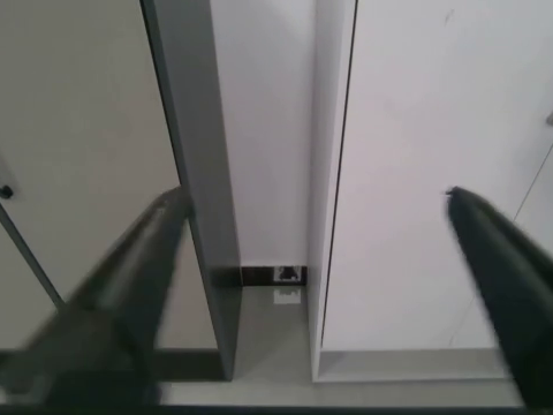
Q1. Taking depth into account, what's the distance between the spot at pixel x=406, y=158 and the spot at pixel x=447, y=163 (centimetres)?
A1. 5.6 cm or so.

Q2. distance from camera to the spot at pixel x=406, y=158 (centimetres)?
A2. Its depth is about 46.7 cm.

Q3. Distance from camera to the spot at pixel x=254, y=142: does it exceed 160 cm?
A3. Nope.

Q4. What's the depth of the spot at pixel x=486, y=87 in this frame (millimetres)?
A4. It's about 413 mm away.

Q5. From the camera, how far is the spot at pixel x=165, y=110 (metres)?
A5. The spot at pixel x=165, y=110 sits about 0.442 m away.

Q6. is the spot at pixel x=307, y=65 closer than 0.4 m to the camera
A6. Nope.

